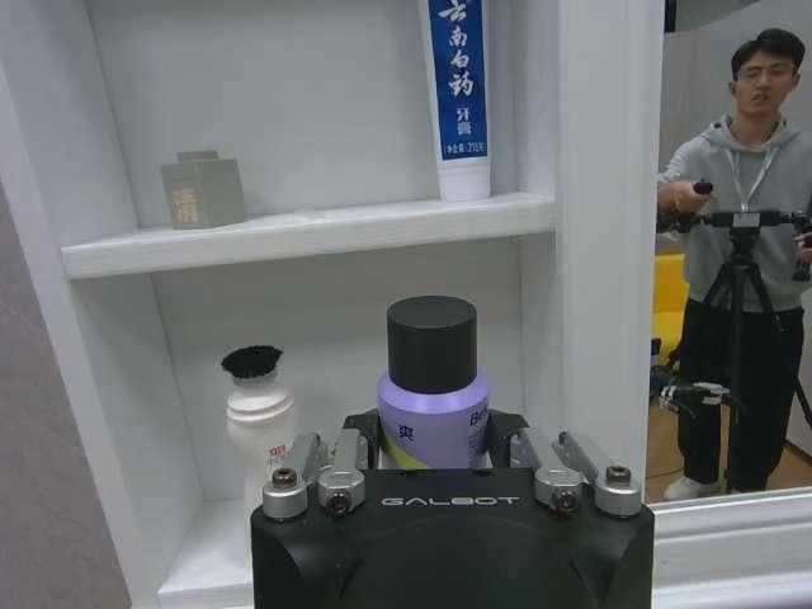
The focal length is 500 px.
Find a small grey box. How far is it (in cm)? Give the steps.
Position in the image: (204, 190)
Opposite edges: (165, 194), (241, 184)
Size in pixels = √((241 − 165)² + (194 − 184)²) = 77 px
True size ≈ 4.3 cm
Depth = focal length × true size / size in pixels = 500 × 4.3 / 77 = 27.9 cm
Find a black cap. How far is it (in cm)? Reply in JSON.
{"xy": [432, 345], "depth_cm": 17.0}
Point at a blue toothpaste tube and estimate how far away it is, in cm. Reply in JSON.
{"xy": [457, 93], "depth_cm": 28.6}
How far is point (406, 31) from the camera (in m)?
0.30
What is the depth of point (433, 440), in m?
0.18
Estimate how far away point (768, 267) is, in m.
1.19
